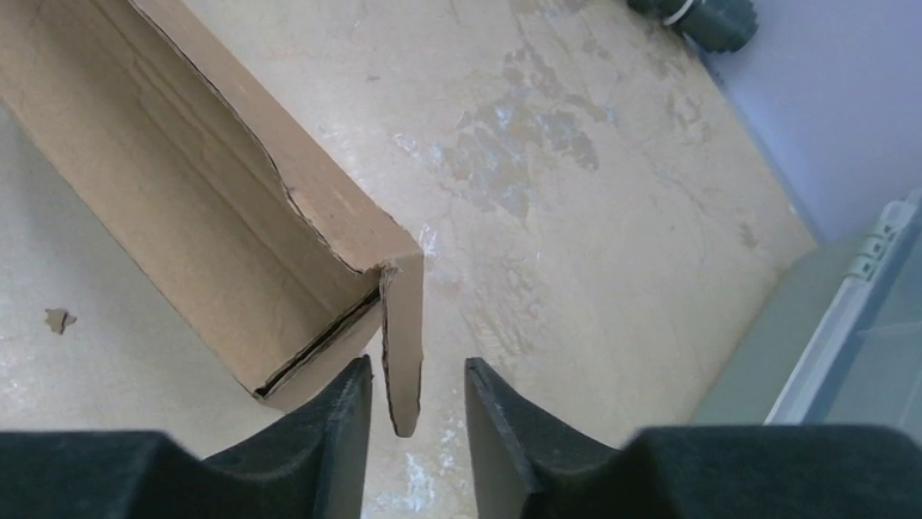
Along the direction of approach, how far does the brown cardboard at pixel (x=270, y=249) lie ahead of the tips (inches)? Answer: 0.9 in
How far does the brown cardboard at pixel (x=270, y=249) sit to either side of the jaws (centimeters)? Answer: left 4.3 cm
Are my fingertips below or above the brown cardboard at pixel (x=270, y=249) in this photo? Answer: below
